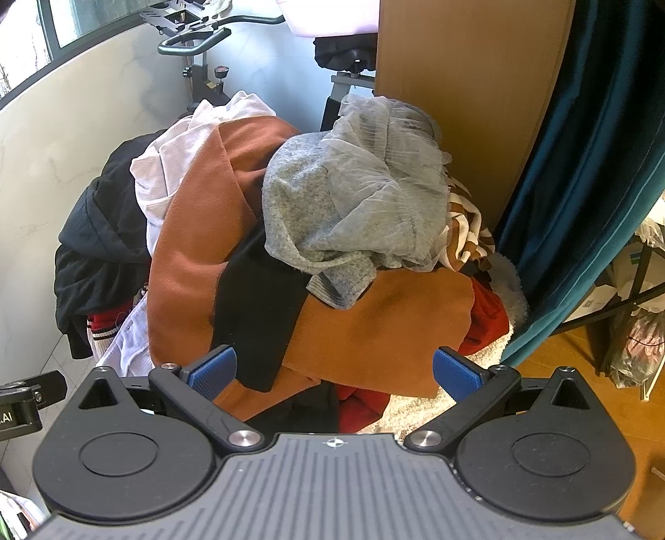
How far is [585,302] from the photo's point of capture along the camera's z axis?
2.985 ft

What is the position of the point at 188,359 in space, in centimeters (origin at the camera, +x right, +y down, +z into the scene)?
(-20.2, 11.7, 38.1)

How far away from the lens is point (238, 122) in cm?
44.8

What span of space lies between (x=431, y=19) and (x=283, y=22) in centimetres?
94.6

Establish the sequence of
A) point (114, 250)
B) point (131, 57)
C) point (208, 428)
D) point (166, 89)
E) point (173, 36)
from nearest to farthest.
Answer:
point (208, 428)
point (114, 250)
point (173, 36)
point (131, 57)
point (166, 89)

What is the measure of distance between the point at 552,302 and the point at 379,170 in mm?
344

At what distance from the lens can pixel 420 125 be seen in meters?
0.39

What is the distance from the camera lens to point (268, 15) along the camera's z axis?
906 millimetres

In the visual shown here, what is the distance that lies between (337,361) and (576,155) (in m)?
0.56

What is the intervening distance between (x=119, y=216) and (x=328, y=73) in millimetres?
1043

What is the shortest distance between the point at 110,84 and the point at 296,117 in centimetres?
92.3

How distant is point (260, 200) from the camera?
40.9 centimetres

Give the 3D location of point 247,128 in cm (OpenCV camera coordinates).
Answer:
(-14.2, -23.9, 44.9)

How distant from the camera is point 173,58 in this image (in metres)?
1.12

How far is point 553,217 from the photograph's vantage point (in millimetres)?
514

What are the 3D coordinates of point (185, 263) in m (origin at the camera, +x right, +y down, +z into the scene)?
(-0.198, -0.014, 0.377)

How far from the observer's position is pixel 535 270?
54.0 centimetres

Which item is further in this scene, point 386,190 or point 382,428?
point 382,428

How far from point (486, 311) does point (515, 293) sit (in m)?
0.16

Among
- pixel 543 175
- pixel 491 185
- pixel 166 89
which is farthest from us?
pixel 166 89

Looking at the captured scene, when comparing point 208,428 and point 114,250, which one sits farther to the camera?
point 114,250

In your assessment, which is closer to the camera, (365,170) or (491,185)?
(365,170)

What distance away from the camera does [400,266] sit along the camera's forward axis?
390mm
